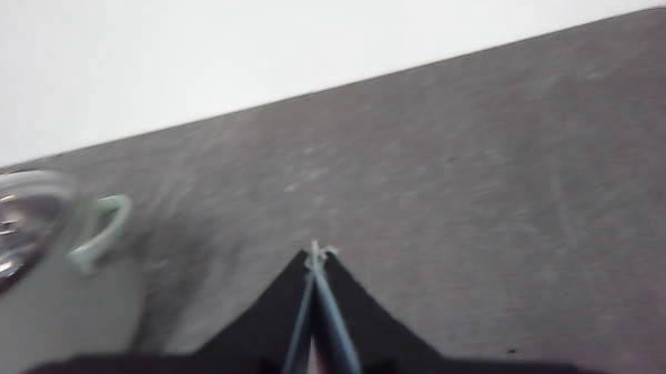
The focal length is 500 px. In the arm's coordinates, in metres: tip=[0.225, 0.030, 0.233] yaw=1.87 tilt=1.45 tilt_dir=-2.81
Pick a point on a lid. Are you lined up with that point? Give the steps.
Lid: pixel (11, 215)
Going straight down, the gripper lands: below the picture
Gap right in the picture: about -0.314 m
Gap up in the picture: about 0.283 m
Picture right, in the arm's axes = (cos(yaw), sin(yaw)) = (cos(1.87), sin(1.87)) = (-0.295, 0.956)
Picture up, in the arm's axes = (-sin(yaw), cos(yaw)) = (-0.956, -0.295)
Move = gap right * picture right + gap up * picture up = -0.314 * (-0.295, 0.956) + 0.283 * (-0.956, -0.295) = (-0.178, -0.384) m
Goal = tip + move = (0.225, 0.030) + (-0.178, -0.384) = (0.047, -0.354) m
Length of the move = sqrt((-0.178)^2 + (-0.384)^2) = 0.423 m
Lined up (within 0.02 m)? 0.423 >= 0.02, so no
